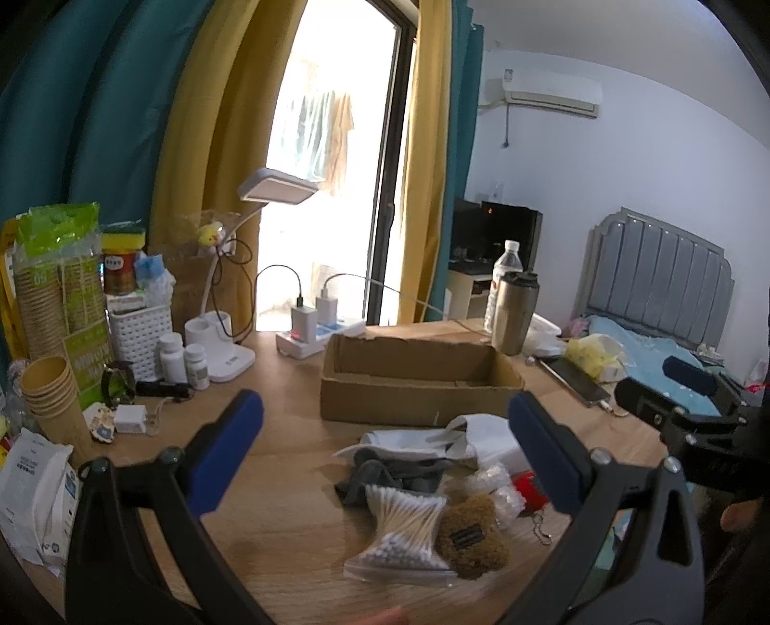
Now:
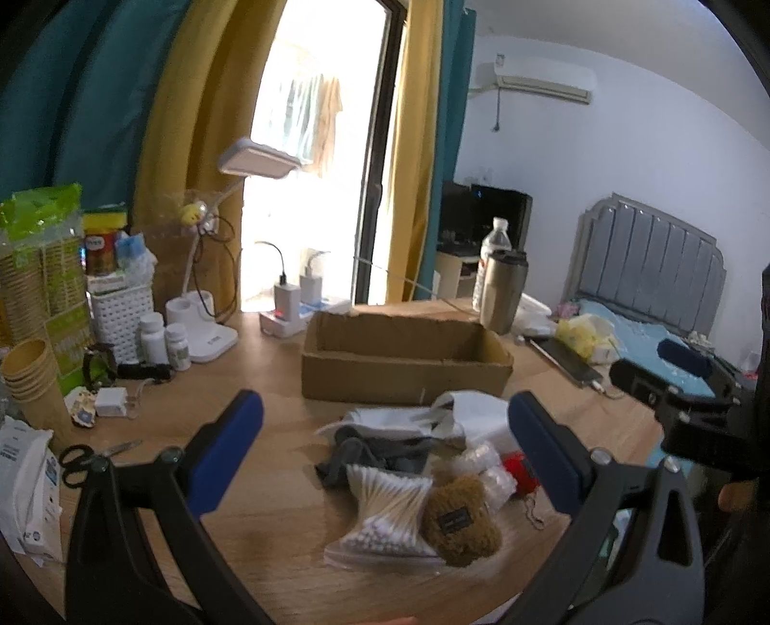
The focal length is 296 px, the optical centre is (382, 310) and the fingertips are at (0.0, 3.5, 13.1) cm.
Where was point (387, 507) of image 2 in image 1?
[404, 524]
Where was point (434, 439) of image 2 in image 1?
[449, 460]
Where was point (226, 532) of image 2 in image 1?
[249, 547]
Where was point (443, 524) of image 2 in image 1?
[456, 540]
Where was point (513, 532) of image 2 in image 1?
[522, 547]
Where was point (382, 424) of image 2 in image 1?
[399, 446]
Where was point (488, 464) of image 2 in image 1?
[499, 483]
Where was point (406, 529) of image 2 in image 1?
[421, 545]
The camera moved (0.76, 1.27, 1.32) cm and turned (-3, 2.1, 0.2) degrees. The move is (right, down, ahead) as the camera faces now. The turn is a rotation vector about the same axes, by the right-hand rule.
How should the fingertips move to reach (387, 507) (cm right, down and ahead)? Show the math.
Same point in image 1: (404, 524)
Lens distortion: too large to triangulate
Depth ≈ 18.8 cm
Right of the camera ≈ 0.3 cm
Down from the camera ≈ 14.9 cm
From the fingertips = (right, down, depth) − fingertips = (0.3, 14.9, 18.8) − (0.0, 3.5, 13.1) = (0.3, 11.4, 5.7) cm
Between the fingers? no
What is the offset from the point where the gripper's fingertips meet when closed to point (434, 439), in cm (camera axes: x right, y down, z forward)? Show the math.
Same point in image 1: (449, 460)
Lens distortion: too large to triangulate
Depth ≈ 27.2 cm
Right of the camera ≈ 5.2 cm
Down from the camera ≈ 12.9 cm
From the fingertips = (right, down, depth) − fingertips = (5.2, 12.9, 27.2) − (0.0, 3.5, 13.1) = (5.2, 9.4, 14.1) cm
Between the fingers? no
